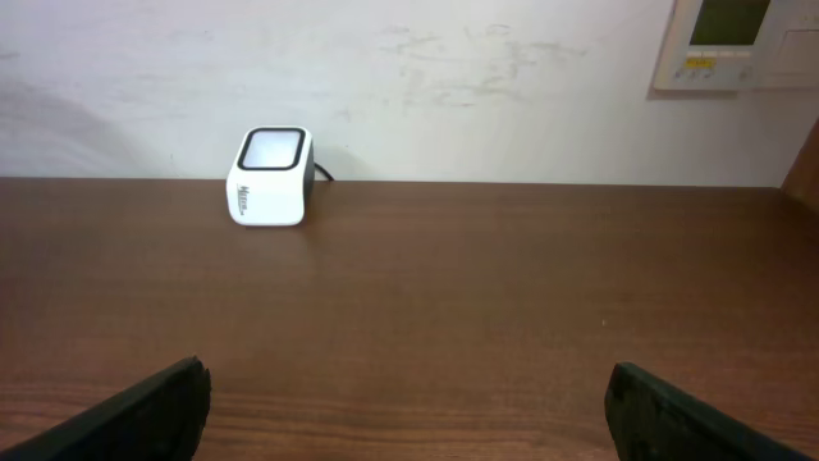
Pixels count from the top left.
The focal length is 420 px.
[INFO] the scanner at (273, 176) offset left or right of the gripper: left: 0.156 m
[INFO] the scanner at (273, 176) forward separation from fingertips along the approach axis: 0.389 m
